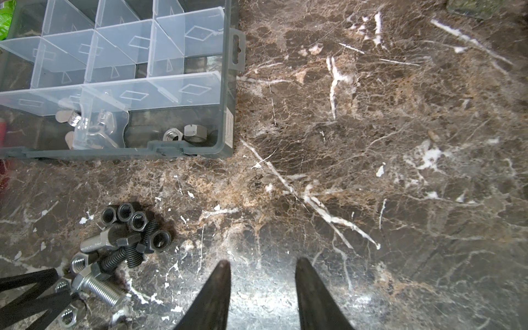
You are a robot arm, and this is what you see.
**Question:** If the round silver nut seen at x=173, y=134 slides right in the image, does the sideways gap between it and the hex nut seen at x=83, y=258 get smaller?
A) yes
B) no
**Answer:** B) no

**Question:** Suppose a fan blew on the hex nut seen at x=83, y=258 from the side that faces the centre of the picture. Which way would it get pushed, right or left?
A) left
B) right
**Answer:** A) left

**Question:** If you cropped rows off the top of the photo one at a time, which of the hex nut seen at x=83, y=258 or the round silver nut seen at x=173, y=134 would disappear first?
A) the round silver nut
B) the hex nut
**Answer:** A) the round silver nut

